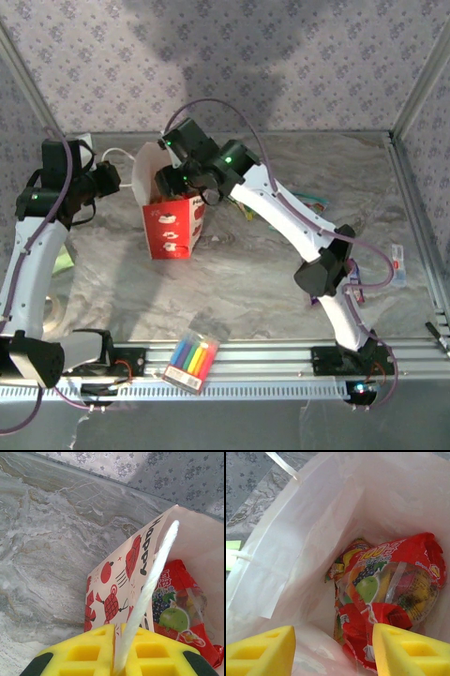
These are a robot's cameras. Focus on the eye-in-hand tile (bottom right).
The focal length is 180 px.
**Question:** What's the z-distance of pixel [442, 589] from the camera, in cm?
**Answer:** 20.6 cm or so.

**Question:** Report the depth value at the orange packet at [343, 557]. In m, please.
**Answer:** Around 0.325 m.

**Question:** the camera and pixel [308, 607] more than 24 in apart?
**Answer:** No

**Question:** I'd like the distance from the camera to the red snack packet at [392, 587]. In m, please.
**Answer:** About 0.183 m.

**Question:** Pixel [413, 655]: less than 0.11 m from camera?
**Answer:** Yes

